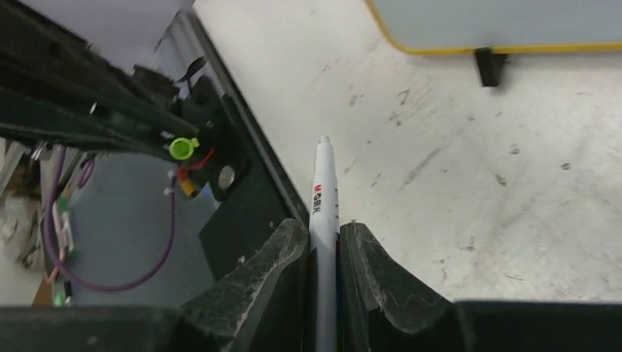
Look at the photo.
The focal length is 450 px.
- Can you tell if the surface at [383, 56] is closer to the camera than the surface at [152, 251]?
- Yep.
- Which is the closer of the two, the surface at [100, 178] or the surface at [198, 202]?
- The surface at [198, 202].
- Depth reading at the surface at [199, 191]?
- 60.0 cm.
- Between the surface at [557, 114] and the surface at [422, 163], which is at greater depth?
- The surface at [422, 163].
